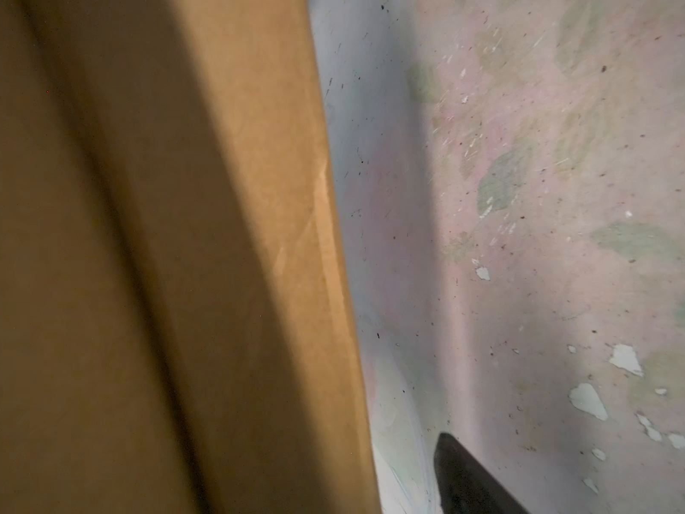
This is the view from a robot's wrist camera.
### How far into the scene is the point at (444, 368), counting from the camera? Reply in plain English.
From the viewpoint of this photo, the point at (444, 368) is 28.6 cm away.

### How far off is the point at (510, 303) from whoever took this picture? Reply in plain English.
The depth at the point at (510, 303) is 22.8 cm.

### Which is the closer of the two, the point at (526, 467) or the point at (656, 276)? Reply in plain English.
The point at (526, 467) and the point at (656, 276) differ in depth, and the closer of them is the point at (656, 276).

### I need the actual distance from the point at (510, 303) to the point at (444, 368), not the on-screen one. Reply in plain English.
distance from the point at (510, 303) to the point at (444, 368) is roughly 9.5 cm

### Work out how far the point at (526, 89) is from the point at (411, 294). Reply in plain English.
The vector from the point at (526, 89) to the point at (411, 294) has a length of 18.4 cm.

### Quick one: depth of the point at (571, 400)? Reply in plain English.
From the viewpoint of this photo, the point at (571, 400) is 19.9 cm away.

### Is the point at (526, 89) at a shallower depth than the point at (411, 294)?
yes

